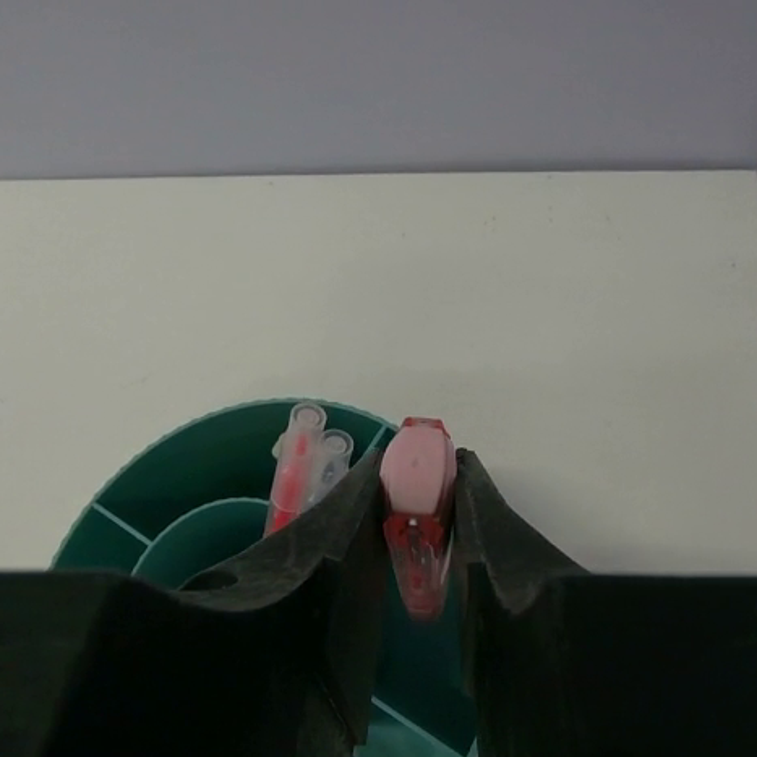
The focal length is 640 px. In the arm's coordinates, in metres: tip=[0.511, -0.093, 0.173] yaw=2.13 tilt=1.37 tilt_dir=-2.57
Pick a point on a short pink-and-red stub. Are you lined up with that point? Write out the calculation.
Short pink-and-red stub: at (419, 485)
Where the gripper would land if lowered straight down: (420, 466)
Error right in the picture ≈ 0.003 m
Error up in the picture ≈ -0.014 m
Picture right, in the arm's axes = (cos(yaw), sin(yaw)) = (cos(2.13), sin(2.13)) = (-0.531, 0.848)
Picture up, in the arm's axes = (-sin(yaw), cos(yaw)) = (-0.848, -0.531)
Move = error right * picture right + error up * picture up = 0.003 * (-0.531, 0.848) + (-0.014) * (-0.848, -0.531) = (0.010, 0.010) m
Goal = tip + move = (0.511, -0.093) + (0.010, 0.010) = (0.521, -0.083) m
Distance to move = sqrt(0.010^2 + 0.010^2) = 0.014 m
Lined up (within 0.02 m)? 0.014 < 0.02, so yes
